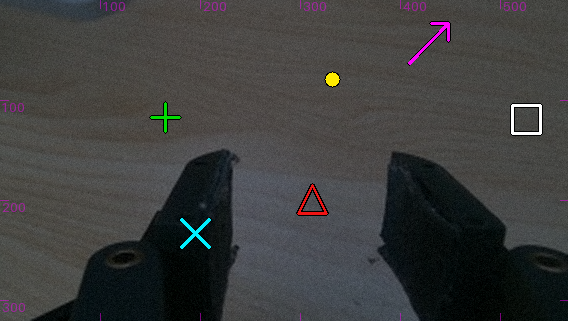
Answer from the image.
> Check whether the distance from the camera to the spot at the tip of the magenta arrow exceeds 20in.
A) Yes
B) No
B) No
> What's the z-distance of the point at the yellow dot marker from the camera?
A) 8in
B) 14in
A) 8in
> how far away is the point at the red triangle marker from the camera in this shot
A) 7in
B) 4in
A) 7in
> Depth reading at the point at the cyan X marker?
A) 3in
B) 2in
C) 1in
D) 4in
A) 3in
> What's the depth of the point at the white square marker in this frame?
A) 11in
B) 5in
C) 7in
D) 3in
C) 7in
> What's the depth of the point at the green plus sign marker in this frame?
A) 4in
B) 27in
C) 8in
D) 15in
C) 8in
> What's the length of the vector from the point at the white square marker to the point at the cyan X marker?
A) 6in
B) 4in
A) 6in
